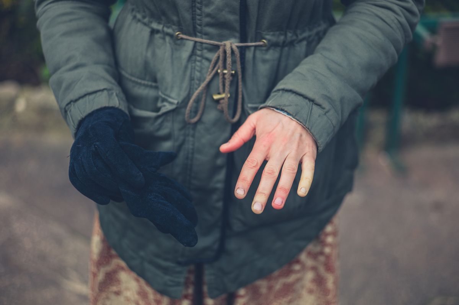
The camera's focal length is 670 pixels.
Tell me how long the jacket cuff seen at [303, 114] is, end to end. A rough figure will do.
~11 centimetres.
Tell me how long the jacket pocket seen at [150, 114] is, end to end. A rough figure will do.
~19 centimetres.
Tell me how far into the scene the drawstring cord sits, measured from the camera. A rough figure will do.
~108 centimetres.
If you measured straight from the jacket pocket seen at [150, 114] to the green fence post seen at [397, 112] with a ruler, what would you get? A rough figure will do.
~158 centimetres.
